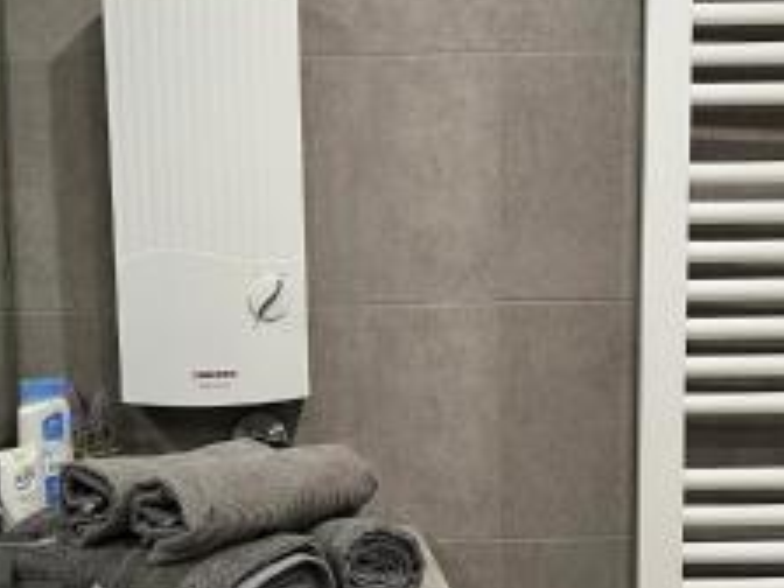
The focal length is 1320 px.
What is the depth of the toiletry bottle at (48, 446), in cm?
169.3
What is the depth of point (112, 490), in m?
1.44
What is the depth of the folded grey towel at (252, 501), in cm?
142.8
